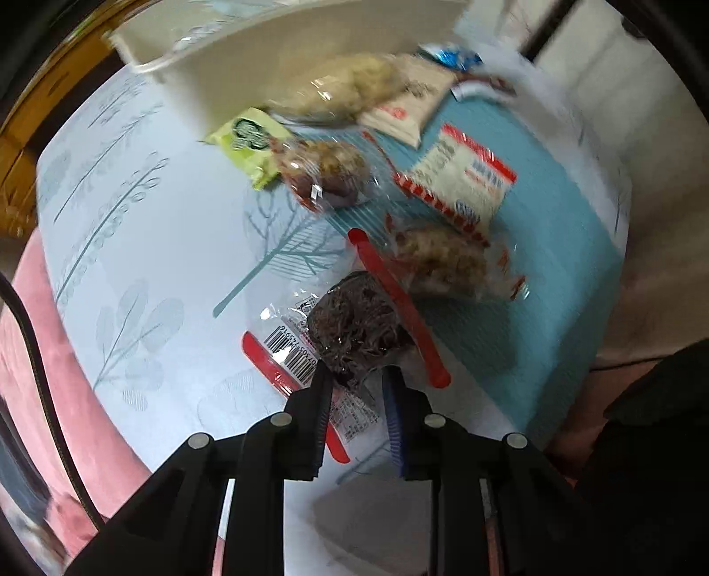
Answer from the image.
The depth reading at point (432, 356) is 5.0 inches.
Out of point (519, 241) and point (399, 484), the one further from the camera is point (519, 241).
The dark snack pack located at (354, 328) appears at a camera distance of 4.9 inches.
